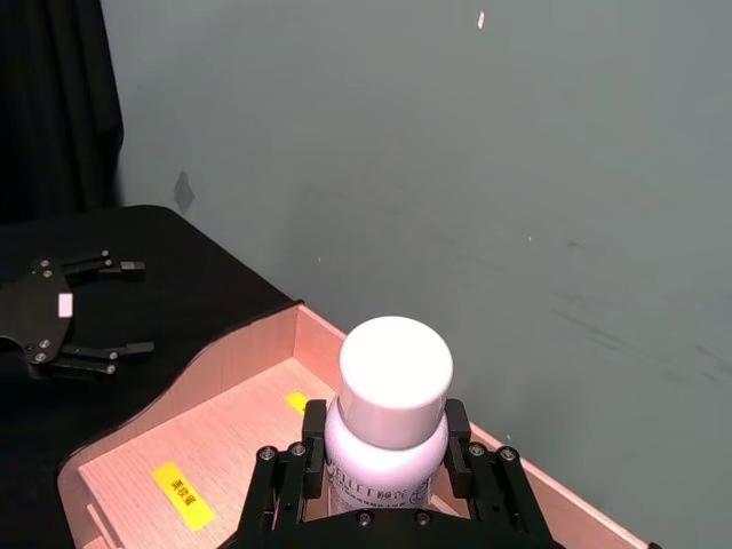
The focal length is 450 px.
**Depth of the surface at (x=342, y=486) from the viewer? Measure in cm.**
About 14.3 centimetres.

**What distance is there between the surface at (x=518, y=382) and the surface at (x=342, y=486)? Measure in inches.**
About 12.5 inches.

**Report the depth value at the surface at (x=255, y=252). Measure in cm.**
About 66.0 centimetres.

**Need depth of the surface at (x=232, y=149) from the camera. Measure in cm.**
About 62.9 centimetres.

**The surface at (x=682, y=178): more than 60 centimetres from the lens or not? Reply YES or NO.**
NO.

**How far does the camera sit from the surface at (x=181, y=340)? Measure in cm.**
About 51.1 centimetres.

